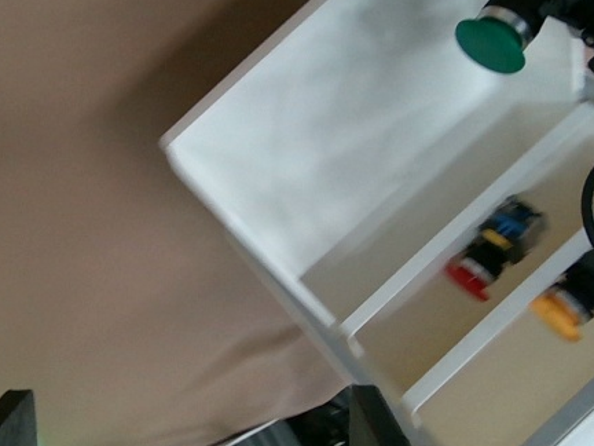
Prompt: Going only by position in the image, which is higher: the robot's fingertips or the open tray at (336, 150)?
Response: the open tray at (336, 150)

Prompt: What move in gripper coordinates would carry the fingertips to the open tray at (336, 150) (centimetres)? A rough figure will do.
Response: right 9 cm; up 8 cm; forward 24 cm

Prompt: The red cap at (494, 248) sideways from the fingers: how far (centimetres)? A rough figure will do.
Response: right 20 cm

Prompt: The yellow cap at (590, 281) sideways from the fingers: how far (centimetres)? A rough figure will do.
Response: right 24 cm

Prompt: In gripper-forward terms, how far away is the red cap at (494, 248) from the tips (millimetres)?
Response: 225 mm

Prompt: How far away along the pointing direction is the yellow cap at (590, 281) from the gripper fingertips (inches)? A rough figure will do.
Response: 7 in

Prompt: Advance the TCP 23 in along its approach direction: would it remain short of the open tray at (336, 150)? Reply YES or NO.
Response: NO

